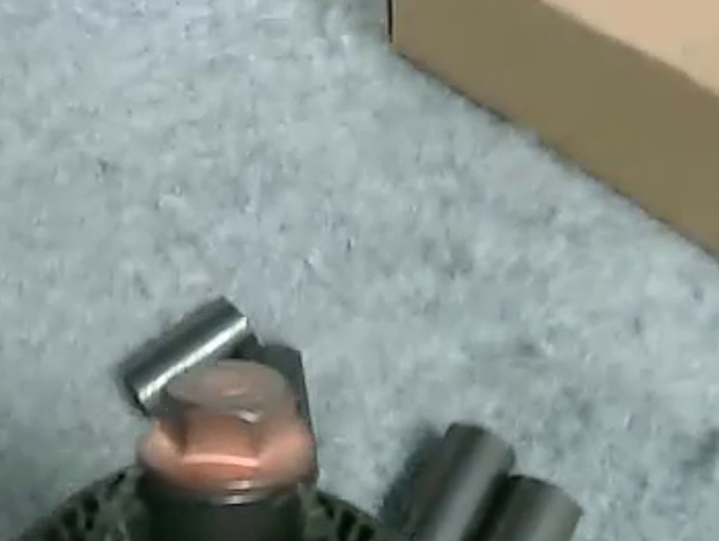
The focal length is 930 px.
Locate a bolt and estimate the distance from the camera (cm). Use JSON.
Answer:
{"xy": [226, 425], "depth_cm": 10.9}

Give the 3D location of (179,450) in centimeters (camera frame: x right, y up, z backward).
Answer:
(-2.2, -2.2, -11.1)

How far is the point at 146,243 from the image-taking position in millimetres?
268

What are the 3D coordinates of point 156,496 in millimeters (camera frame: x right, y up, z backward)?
(-24, -27, -109)

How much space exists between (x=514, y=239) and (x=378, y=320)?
0.148 ft

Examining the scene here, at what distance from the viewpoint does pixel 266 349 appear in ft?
0.803

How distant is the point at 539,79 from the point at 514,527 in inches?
5.02

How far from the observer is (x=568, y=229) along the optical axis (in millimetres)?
265

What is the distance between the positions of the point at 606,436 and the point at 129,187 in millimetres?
153

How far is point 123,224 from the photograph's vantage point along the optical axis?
0.894ft

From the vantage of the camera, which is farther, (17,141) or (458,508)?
(17,141)

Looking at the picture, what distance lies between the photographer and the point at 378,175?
279 millimetres

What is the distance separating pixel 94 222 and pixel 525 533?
15.2 centimetres

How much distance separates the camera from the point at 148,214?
274mm

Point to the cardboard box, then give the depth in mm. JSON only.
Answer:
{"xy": [626, 131], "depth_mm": 257}

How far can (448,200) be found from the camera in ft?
0.894

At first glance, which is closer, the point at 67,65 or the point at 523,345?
the point at 523,345

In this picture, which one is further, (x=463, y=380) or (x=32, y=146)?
(x=32, y=146)

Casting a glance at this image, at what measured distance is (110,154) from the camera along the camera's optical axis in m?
0.290
